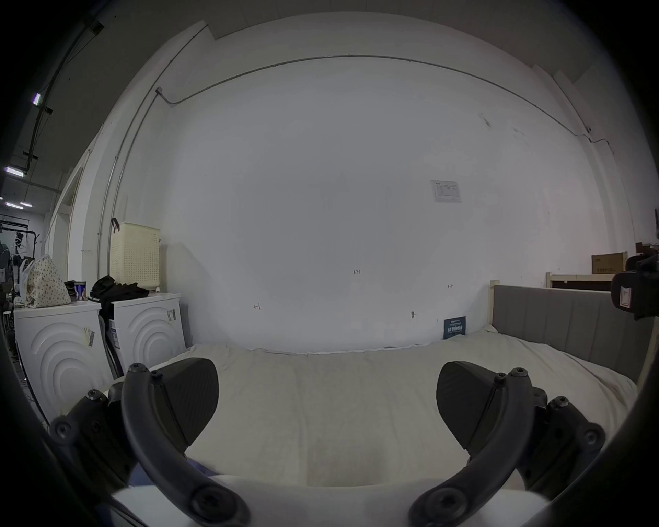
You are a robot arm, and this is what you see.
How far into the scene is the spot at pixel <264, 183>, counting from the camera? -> about 1211 mm
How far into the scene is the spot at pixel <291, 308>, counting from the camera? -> about 1168 mm
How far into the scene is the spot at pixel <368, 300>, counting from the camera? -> about 1138 mm
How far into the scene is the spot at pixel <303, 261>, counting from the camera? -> about 1175 mm
